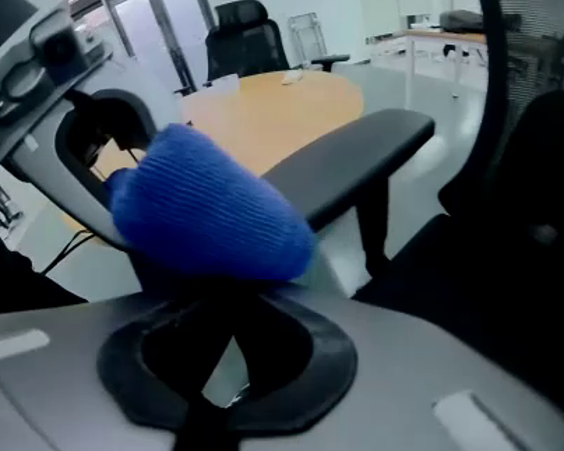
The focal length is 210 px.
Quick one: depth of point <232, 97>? 61.8 centimeters
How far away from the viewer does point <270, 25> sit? 84.0 centimeters
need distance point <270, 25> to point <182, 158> 132.2 centimeters
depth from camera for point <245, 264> 6.8 centimeters
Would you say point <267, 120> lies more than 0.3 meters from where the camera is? Yep
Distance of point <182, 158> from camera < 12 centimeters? Yep
